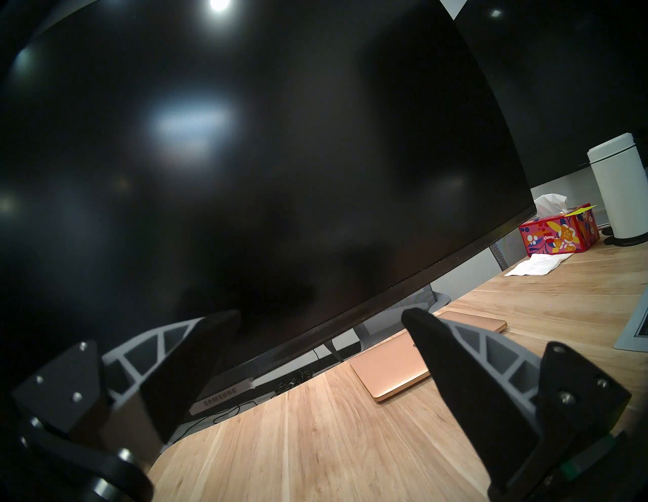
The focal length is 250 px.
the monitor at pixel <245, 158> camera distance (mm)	166
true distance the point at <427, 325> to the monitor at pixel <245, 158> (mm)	150
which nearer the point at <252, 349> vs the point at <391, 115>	point at <252, 349>
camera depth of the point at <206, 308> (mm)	151
